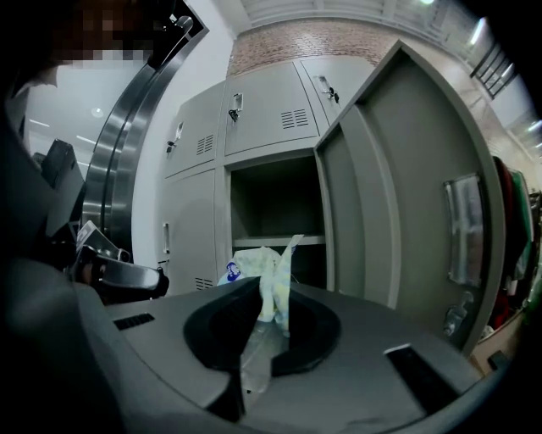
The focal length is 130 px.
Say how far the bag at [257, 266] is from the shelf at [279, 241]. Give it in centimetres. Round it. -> approx. 20cm
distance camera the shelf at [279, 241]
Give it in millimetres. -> approx. 332mm
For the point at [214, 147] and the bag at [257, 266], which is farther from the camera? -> the point at [214, 147]
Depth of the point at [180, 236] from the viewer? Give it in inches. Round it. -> approx. 14in
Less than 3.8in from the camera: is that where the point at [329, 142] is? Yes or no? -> no
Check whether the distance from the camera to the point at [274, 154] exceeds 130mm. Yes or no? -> yes
